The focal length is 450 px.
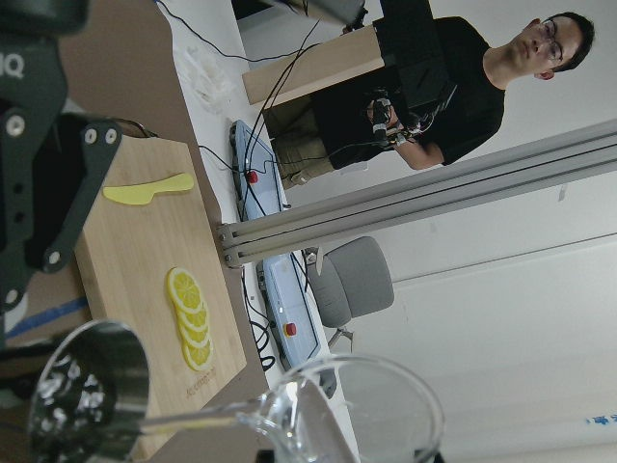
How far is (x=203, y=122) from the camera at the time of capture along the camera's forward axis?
3.217ft

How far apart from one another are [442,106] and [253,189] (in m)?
0.566

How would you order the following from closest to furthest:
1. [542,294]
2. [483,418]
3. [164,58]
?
[164,58]
[542,294]
[483,418]

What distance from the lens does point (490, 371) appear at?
2.526 m

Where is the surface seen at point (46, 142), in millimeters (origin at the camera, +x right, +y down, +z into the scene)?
(-88, -29, 148)

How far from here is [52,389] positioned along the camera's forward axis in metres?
0.139

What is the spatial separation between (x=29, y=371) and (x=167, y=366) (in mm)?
386

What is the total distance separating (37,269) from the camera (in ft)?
0.499

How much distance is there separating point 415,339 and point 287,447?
8.677 ft

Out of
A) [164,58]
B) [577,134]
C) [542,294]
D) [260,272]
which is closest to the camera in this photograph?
[577,134]

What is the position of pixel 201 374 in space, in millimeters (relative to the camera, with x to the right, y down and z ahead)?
(-128, 170, 525)

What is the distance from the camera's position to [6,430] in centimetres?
12.0

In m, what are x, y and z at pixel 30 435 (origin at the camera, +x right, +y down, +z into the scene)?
(-0.075, 0.055, 0.120)

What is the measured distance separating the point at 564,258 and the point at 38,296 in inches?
99.08

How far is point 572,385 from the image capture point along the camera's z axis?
2420 mm

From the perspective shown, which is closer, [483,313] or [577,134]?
[577,134]

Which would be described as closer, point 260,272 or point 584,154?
point 584,154

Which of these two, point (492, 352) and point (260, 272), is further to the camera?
point (492, 352)

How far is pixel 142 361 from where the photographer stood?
144mm

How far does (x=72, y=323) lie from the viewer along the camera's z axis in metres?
0.393

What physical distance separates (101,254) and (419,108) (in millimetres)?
986

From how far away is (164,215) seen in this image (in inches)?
21.10

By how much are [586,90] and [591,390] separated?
5.180 feet
